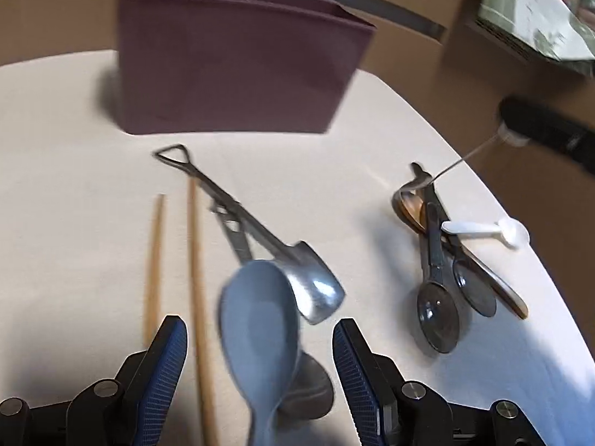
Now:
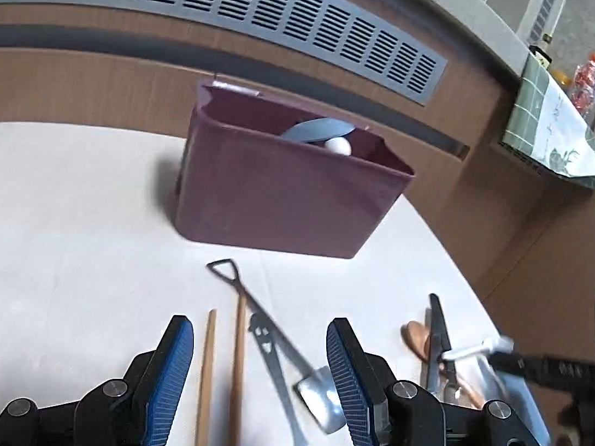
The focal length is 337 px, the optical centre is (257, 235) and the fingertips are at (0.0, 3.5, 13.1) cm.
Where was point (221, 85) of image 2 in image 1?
out of view
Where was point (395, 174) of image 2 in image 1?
[351, 26]
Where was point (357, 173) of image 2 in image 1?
[308, 29]
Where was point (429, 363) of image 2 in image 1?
[429, 235]
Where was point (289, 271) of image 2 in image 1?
[249, 149]
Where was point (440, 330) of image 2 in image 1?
[433, 200]
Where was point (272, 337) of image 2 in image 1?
[237, 216]
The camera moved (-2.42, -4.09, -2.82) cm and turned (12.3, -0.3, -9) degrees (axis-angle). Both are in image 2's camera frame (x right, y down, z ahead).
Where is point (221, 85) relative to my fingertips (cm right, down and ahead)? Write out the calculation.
In image 1: out of view, so can't triangulate
Depth ~ 25.6 cm
Right of the camera ~ -3.0 cm
Down from the camera ~ -12.3 cm
From the fingertips = (right, down, depth) - fingertips = (-3.0, -12.3, 25.6) - (0.0, 3.5, 13.1) = (-3.0, -15.8, 12.5) cm
Between the fingers? no
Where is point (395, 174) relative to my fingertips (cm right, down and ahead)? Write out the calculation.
In image 1: (351, 26)
Lens distortion: too large to triangulate
Depth ~ 25.4 cm
Right of the camera ~ 11.2 cm
Down from the camera ~ -4.9 cm
From the fingertips = (right, down, depth) - fingertips = (11.2, -4.9, 25.4) - (0.0, 3.5, 13.1) = (11.2, -8.4, 12.3) cm
Between the fingers? no
